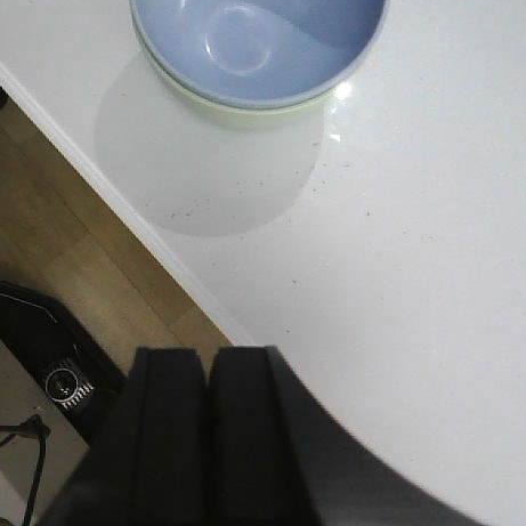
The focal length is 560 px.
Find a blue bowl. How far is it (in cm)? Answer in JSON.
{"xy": [250, 43], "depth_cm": 35.2}
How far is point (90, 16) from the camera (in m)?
0.376
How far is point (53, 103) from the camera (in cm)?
35.8
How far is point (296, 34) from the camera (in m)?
0.348
